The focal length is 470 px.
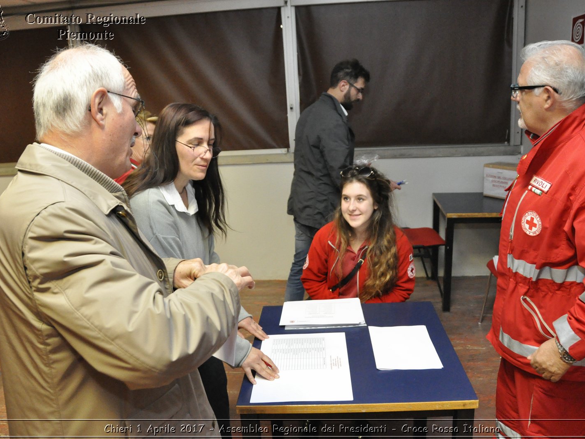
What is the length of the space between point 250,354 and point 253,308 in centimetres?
247

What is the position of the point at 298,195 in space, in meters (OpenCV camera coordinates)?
(0.04, -0.18, 3.44)

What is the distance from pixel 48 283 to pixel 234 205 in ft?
11.9

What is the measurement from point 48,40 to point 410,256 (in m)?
3.75

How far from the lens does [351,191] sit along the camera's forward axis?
241 cm

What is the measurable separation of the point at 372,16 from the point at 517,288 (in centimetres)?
306

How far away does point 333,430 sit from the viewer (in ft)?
7.70

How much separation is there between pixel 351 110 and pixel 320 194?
120 centimetres

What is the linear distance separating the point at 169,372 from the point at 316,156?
260cm

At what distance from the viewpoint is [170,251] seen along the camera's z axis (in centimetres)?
171

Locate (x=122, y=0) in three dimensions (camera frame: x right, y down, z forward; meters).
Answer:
(-1.44, -1.86, 4.06)

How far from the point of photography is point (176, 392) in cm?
108

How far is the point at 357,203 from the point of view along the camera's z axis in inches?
93.2

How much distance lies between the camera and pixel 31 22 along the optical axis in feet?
13.6

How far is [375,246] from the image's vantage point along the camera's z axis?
7.50ft

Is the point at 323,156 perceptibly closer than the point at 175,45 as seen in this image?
Yes

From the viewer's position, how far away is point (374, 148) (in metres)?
4.24

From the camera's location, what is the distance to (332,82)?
135 inches

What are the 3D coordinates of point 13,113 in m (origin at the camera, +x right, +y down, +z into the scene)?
(-2.55, -0.97, 4.38)

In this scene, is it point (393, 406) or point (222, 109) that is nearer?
point (393, 406)

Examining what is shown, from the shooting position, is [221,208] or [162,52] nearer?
[221,208]

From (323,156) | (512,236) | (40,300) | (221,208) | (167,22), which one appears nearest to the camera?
(40,300)

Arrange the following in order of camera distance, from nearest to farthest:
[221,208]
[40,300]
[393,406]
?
[40,300], [393,406], [221,208]
